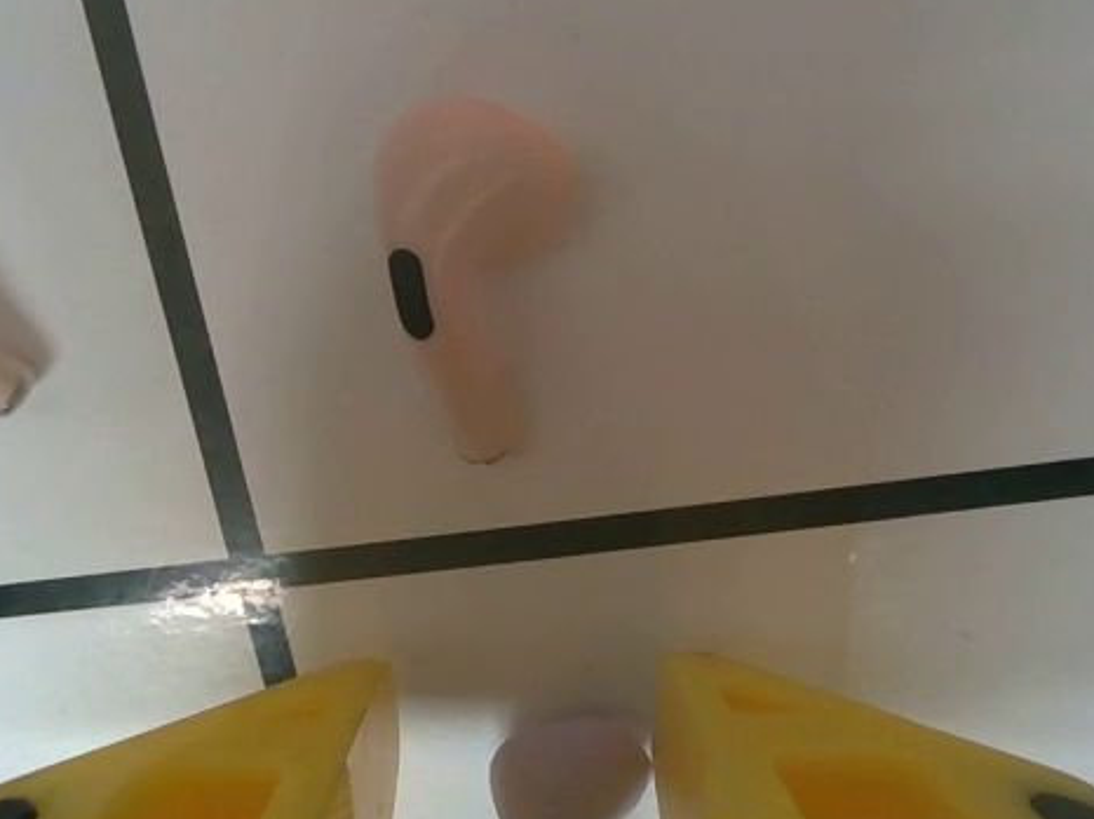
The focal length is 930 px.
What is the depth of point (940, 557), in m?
0.091
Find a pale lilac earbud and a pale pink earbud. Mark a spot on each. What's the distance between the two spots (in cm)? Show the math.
Pale lilac earbud: pixel (569, 794), depth ~ 9.3 cm
Pale pink earbud: pixel (470, 235), depth ~ 7.8 cm
Offset across the image ~ 5.5 cm
Depth offset = 9.3 - 7.8 = 1.5 cm
Total distance = sqrt(offset across the image**2 + depth offset**2) = sqrt(5.5**2 + 1.5**2) = 5.7 cm
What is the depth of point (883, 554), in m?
0.091
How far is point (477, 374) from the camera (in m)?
0.083
